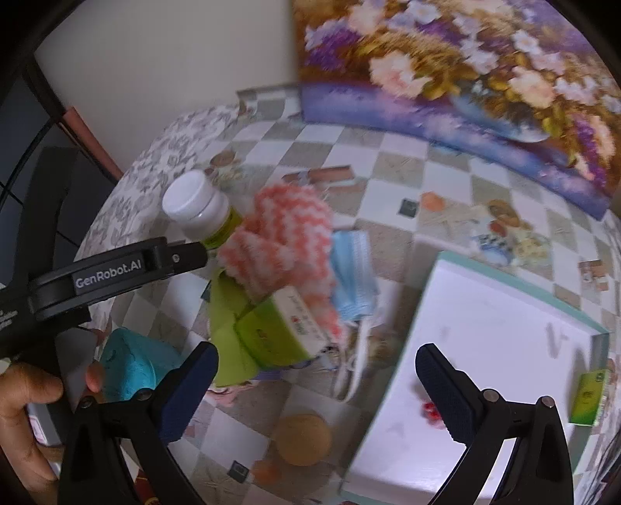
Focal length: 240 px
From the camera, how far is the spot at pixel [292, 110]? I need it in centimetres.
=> 37.8
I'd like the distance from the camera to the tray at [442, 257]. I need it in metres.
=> 0.193
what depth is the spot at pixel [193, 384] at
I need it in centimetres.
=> 7.9
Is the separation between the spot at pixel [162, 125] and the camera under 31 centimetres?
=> nope
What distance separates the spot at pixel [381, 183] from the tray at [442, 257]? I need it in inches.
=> 5.1
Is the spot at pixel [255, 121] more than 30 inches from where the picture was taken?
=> nope
